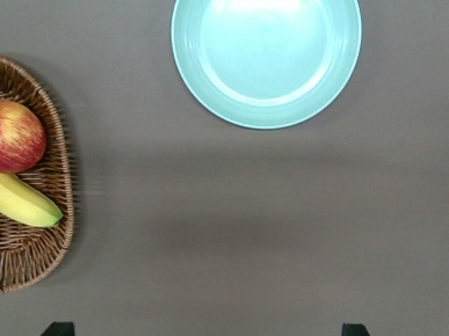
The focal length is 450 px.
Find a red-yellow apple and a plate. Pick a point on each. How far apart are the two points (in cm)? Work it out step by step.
Red-yellow apple: at (4, 136), depth ≈ 44.0 cm
Plate: at (266, 30), depth ≈ 48.4 cm
Difference across the image ≈ 28.5 cm
Depth difference = 48.4 − 44.0 = 4.4 cm
Distance = √(difference across the image² + depth difference²) = √(28.5² + 4.4²) = 28.8 cm
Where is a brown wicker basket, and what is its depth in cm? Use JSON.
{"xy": [21, 256], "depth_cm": 53.4}
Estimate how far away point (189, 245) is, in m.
0.54
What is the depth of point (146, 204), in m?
0.53
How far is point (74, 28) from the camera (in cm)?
48.5
